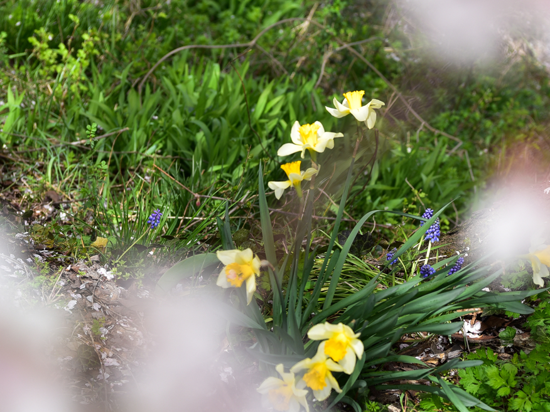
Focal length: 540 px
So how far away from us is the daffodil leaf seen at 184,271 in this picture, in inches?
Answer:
31 inches
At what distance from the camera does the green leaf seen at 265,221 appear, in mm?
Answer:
678 millimetres
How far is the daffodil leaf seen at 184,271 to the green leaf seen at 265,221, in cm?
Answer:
19 centimetres
